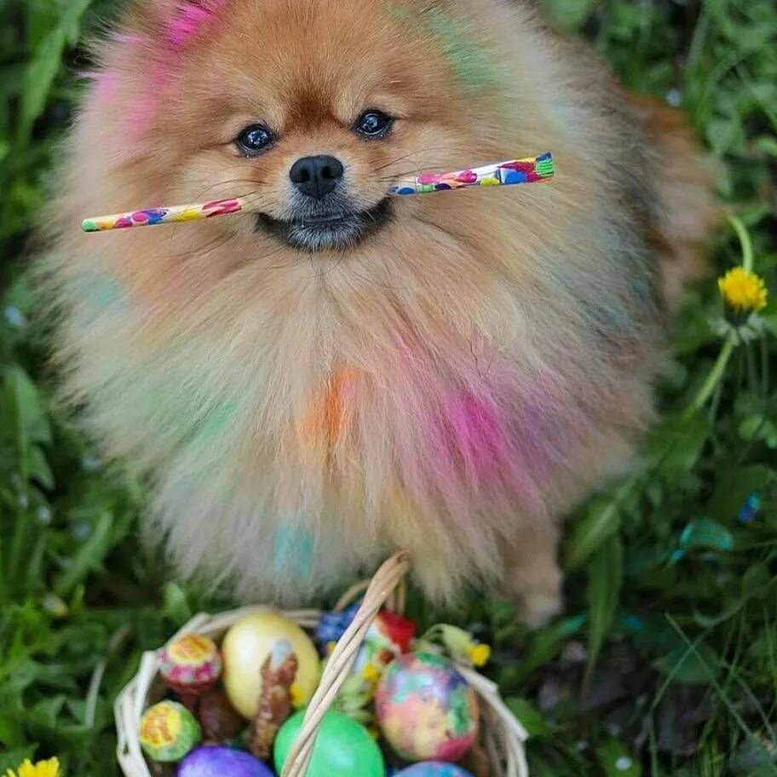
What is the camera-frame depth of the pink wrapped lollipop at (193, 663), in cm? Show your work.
Edge pixels: (157, 663), (221, 663)
True size parallel to the image plane ≈ 3.0 cm
Size in pixels = 221 − 157 = 64 px
Focal length ≈ 1730 px
Depth = focal length × true size / size in pixels = 1730 × 3.0 / 64 = 81.1 cm
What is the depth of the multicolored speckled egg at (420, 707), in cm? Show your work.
Edge pixels: (425, 652), (425, 761)
True size parallel to the image plane ≈ 4.9 cm
Size in pixels = 761 − 652 = 109 px
Depth = focal length × true size / size in pixels = 1730 × 4.9 / 109 = 77.8 cm
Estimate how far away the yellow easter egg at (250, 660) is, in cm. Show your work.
Edge pixels: (252, 609), (252, 720)
True size parallel to the image plane ≈ 5.2 cm
Size in pixels = 720 − 609 = 111 px
Depth = focal length × true size / size in pixels = 1730 × 5.2 / 111 = 81.0 cm
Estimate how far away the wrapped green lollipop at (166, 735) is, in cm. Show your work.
Edge pixels: (170, 699), (170, 763)
True size parallel to the image plane ≈ 2.9 cm
Size in pixels = 763 − 699 = 64 px
Depth = focal length × true size / size in pixels = 1730 × 2.9 / 64 = 78.4 cm
